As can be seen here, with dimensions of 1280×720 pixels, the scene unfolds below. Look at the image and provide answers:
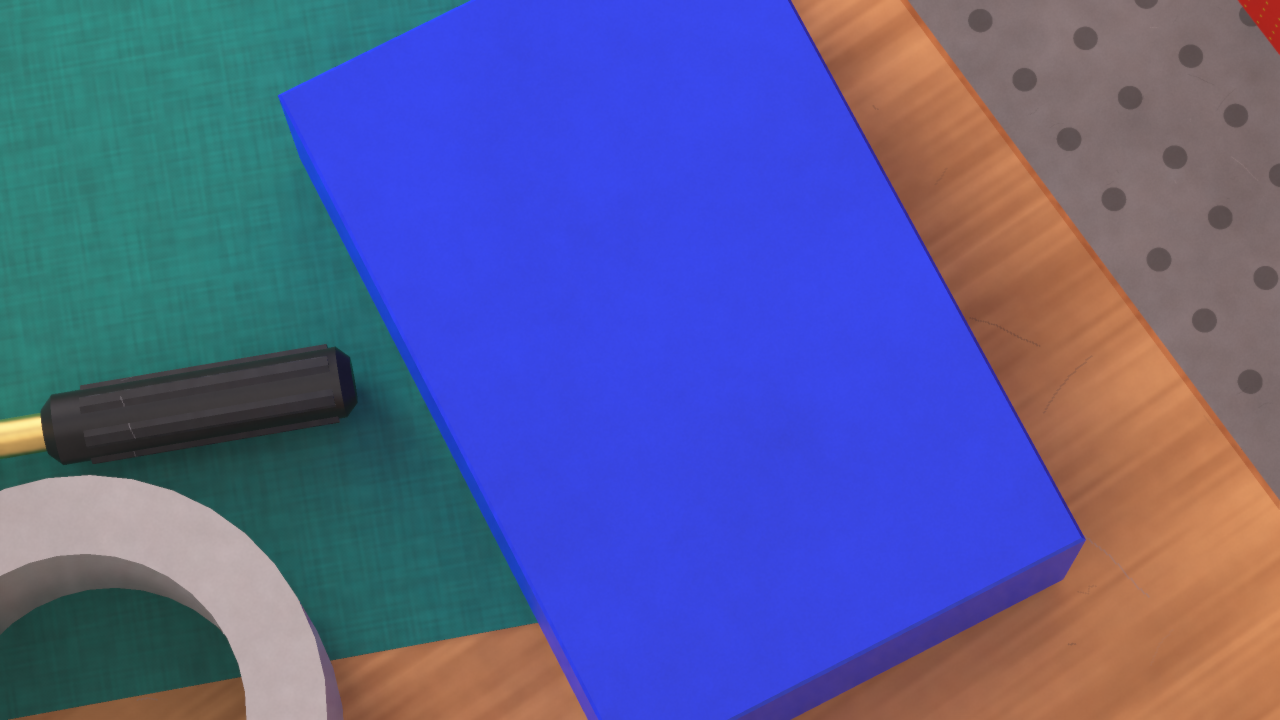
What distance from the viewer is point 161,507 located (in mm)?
904

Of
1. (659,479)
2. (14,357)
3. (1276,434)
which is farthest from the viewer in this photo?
(1276,434)

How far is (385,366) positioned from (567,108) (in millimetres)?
87

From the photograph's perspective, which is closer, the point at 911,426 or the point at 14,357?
the point at 911,426

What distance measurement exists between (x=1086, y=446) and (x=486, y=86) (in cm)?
17.1

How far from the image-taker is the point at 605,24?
0.920 metres

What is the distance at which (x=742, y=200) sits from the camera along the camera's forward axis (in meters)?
0.910

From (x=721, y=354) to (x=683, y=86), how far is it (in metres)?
0.064

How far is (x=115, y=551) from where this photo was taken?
0.902m

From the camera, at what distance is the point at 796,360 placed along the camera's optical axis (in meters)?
0.902

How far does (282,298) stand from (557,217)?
0.089 meters

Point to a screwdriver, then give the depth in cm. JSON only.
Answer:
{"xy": [188, 407], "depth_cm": 94.0}

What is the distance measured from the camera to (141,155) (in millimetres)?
973

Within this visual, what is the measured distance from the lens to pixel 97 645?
0.946 metres

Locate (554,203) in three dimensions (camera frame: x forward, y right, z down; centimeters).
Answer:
(91.0, -2.0, -3.6)

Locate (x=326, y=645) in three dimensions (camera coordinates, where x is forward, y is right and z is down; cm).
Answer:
(94.5, -7.5, 6.8)

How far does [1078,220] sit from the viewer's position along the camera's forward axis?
70.16 inches
